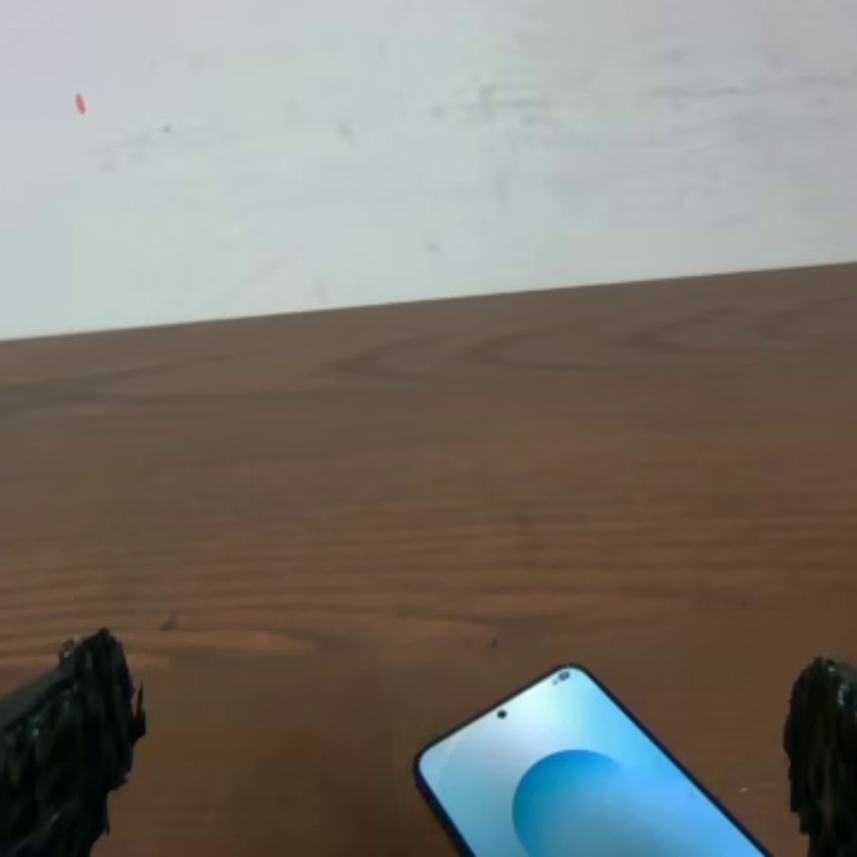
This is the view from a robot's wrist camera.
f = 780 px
end effector advance needed to reach the phone	104 millimetres
the phone above/below tool axis (wrist cam)	141 millimetres down
the phone sideways distance from gripper	31 millimetres right
